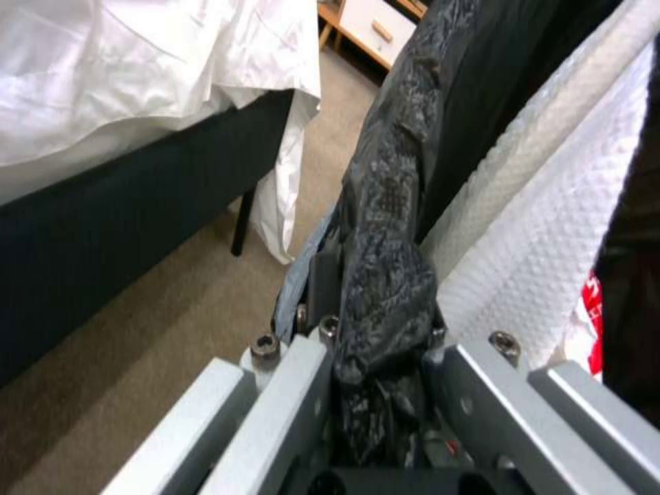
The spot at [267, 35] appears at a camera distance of 18 in.
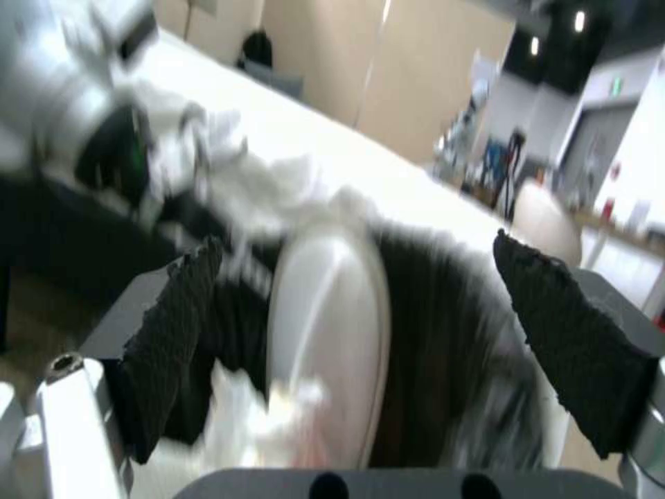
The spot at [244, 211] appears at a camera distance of 22 in.
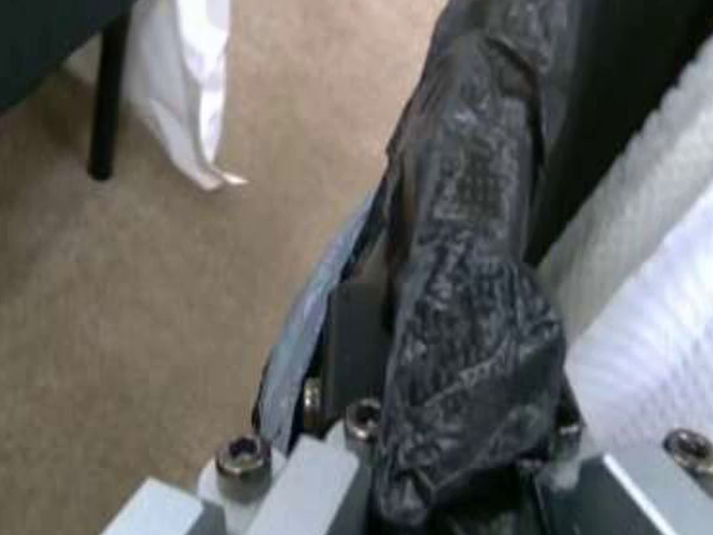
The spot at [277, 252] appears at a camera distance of 29 in.
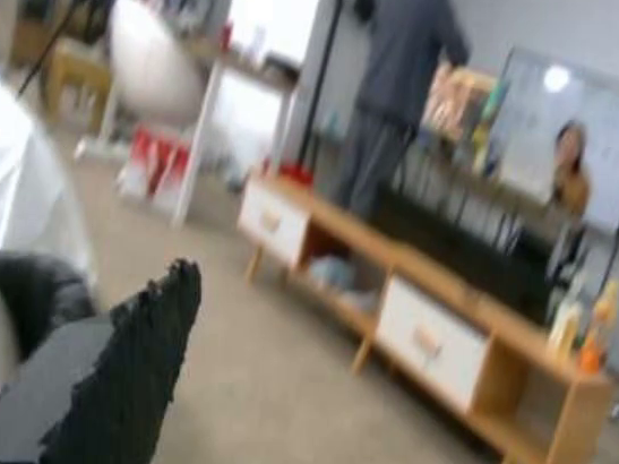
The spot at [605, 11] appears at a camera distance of 174 in.
